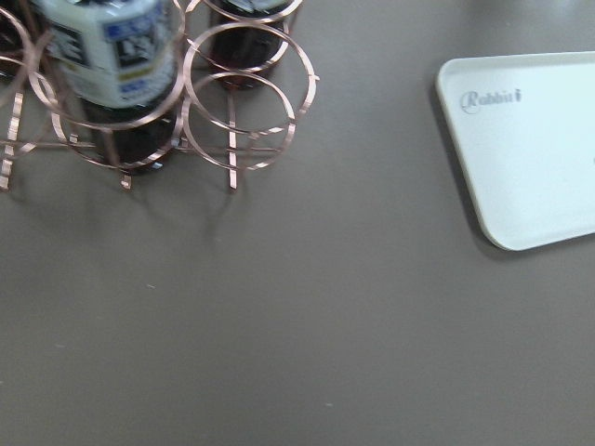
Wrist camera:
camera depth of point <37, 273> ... 328 millimeters
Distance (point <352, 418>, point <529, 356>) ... 186 millimeters
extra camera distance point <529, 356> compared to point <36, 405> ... 105 millimeters
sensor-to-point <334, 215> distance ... 402 millimeters
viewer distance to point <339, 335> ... 371 millimeters
